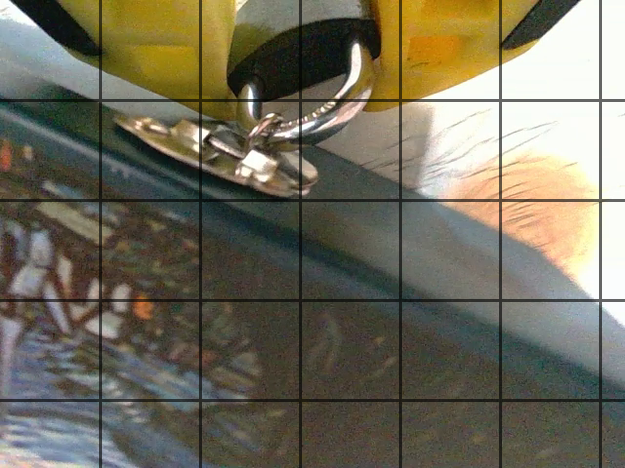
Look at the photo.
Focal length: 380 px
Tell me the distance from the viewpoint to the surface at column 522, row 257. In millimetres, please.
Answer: 87
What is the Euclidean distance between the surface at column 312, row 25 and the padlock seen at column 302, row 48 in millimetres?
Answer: 5
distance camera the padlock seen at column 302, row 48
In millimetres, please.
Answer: 76
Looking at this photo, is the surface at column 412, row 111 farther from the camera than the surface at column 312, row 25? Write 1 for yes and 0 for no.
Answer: 1
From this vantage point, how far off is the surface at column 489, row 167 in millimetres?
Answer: 100
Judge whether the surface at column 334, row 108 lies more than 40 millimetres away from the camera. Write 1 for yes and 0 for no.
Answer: 1
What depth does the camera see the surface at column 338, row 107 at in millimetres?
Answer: 73
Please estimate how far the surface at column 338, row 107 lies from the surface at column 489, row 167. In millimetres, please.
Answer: 51
